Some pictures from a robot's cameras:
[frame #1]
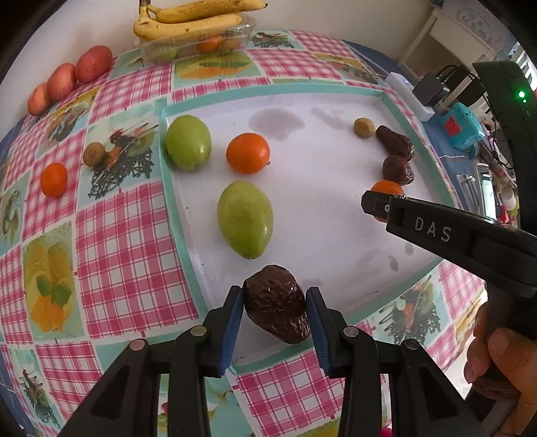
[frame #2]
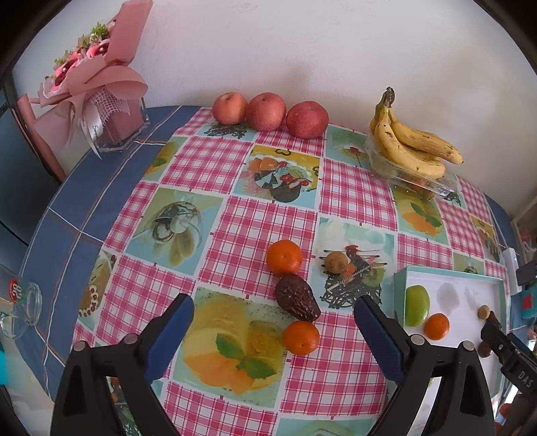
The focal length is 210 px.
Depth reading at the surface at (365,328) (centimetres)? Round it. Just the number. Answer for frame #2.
9
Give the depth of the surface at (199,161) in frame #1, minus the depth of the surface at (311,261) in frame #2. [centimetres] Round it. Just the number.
-8
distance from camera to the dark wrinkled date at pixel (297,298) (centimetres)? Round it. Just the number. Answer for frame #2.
19
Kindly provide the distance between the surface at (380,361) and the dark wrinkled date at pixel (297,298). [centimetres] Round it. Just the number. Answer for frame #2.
12
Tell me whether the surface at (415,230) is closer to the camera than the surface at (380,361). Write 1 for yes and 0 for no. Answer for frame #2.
0
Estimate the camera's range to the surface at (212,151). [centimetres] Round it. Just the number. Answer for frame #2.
33
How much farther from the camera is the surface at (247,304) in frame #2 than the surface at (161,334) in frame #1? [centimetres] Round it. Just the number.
8
